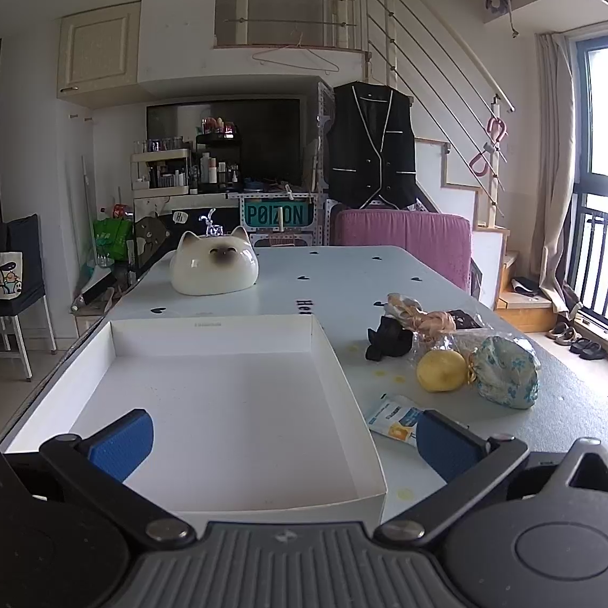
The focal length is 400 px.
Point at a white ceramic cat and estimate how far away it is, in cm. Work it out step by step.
Location: (206, 264)
Edges: (170, 265), (256, 258)
Size in pixels = √((256 − 170)² + (265 − 258)²) = 86 px
True size ≈ 16.8 cm
Depth = focal length × true size / size in pixels = 400 × 16.8 / 86 = 78.1 cm
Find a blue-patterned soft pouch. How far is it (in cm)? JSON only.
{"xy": [506, 368], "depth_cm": 37.6}
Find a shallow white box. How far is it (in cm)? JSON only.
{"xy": [263, 435], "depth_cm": 35.1}
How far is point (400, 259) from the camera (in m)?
1.026
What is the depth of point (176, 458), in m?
0.317
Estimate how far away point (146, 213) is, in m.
2.034
